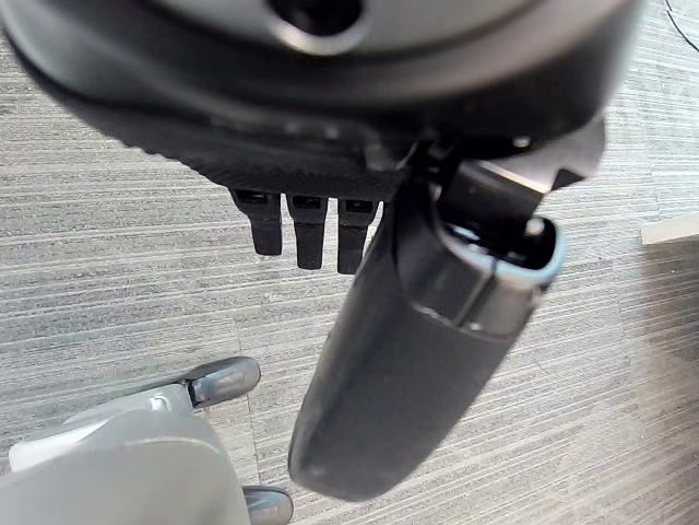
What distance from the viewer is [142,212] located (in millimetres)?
593

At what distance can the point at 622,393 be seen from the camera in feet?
2.77

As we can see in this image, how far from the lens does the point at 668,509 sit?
846mm

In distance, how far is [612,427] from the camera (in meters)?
0.82

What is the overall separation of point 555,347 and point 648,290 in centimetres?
36.4

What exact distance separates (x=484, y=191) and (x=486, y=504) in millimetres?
858

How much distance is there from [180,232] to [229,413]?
13.26 inches

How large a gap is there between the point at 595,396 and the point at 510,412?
25.3cm

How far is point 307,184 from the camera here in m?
0.09

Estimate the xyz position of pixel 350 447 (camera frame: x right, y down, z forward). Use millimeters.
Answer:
(-3, 39, 76)

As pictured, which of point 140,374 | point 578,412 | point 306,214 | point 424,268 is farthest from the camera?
point 578,412

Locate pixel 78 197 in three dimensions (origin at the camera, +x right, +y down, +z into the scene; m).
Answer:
(-0.488, -0.134, 0.570)

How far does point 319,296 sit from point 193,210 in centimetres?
28.1

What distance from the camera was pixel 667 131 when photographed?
1.02 metres

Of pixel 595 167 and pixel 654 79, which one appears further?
pixel 654 79

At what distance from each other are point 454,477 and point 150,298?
0.69m

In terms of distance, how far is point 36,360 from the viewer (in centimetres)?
52.4

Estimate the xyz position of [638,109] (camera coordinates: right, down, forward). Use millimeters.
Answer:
(831, -499, 993)

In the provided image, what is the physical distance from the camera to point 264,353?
0.62 metres

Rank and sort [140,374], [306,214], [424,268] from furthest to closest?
[140,374] → [306,214] → [424,268]

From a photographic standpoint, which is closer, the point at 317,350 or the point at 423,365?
the point at 423,365

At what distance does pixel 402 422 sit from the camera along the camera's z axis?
70 mm

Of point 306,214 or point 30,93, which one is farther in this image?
point 30,93
